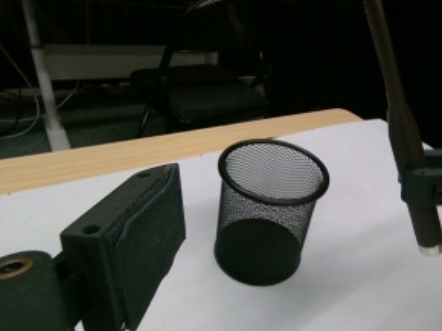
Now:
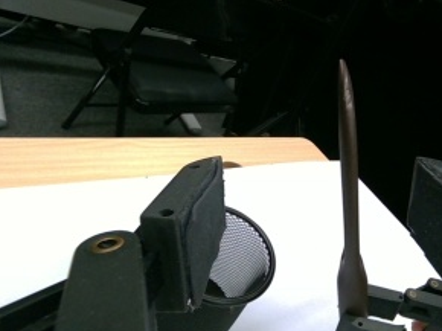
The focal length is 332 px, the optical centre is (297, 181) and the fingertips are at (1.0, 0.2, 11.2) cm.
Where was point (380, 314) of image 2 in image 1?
[440, 167]
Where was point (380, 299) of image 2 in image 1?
[437, 157]
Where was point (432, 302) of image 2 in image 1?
out of view
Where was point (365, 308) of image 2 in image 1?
[424, 164]
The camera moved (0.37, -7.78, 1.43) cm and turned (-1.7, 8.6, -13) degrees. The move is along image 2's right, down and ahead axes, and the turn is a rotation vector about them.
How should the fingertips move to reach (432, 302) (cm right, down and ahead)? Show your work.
In image 1: out of view, so can't triangulate
Depth by eye ≈ 22.2 cm
Right of the camera = (x − centre x) × depth / focal length = (432 − 297) × 22.2 / 332 = 9.0 cm
Down from the camera = (y − centre y) × depth / focal length = (302 − 181) × 22.2 / 332 = 8.1 cm
Offset = (right, down, depth) − fingertips = (9.0, 8.1, 22.2) − (1.0, 0.2, 11.2) = (8.0, 7.9, 11.0) cm
Between the fingers? no
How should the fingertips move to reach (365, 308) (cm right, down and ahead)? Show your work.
In image 1: (424, 164)
Lens distortion: small
Without the rotation = (424, 164) rotated by (1.7, -8.6, 13) degrees = (372, 177)
Shift in y = 177 − 308 = -131 px
Pixels from centre = 177 − 181 = -4 px
Depth = (focal length × move down − pixels from centre × move ahead) / shift = (332 × (-7.78) − (-4) × 1.43) / (-131) = (-2582.96 − (-5.72)) / (-131) = -2577.24 / (-131) = 19.7 cm
Right of the camera = (x − centre x) × depth / focal length = (365 − 297) × 19.7 / 332 = 4.0 cm
Down from the camera = (y − centre y) × depth / focal length = (308 − 181) × 19.7 / 332 = 7.5 cm
Offset = (right, down, depth) − fingertips = (4.0, 7.5, 19.7) − (1.0, 0.2, 11.2) = (3.0, 7.3, 8.5) cm
Between the fingers? no
